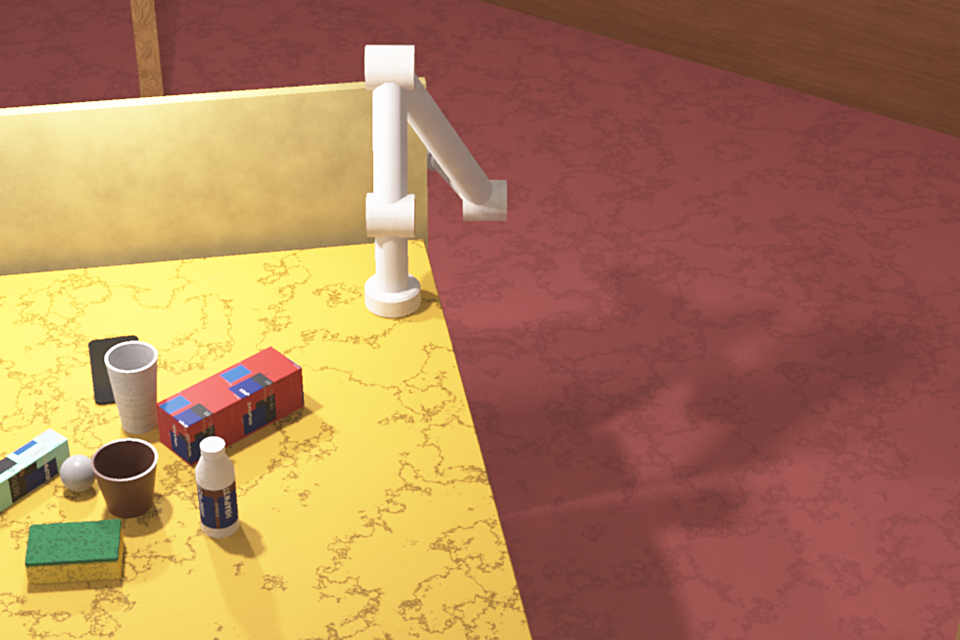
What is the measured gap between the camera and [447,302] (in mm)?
3951

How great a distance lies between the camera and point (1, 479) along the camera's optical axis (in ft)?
7.937

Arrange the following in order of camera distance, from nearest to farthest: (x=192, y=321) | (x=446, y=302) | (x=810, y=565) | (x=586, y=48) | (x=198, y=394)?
(x=198, y=394) → (x=192, y=321) → (x=810, y=565) → (x=446, y=302) → (x=586, y=48)

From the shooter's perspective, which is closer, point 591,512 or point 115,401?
point 115,401

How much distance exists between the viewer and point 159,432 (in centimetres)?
254.3

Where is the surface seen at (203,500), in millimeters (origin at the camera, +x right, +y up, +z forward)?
(-351, -229, 2367)

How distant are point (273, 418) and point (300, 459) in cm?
9.1

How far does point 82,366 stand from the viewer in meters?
2.695

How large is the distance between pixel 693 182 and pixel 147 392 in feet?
6.903

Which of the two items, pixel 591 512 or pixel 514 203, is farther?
pixel 514 203

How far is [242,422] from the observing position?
254.6cm

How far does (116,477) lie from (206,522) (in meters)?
0.155

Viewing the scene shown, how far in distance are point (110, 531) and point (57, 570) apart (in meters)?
0.082

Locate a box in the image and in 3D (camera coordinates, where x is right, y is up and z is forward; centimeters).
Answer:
(231, 403), at (-33.6, -11.3, 251.5)

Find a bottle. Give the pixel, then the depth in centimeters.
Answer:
(216,490), 235.1 centimeters

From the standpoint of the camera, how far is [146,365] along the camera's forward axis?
8.410 ft

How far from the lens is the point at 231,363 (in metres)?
2.704

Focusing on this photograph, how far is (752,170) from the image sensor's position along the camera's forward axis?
440.6cm

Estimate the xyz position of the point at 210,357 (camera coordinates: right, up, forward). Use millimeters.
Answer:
(-393, -55, 2715)
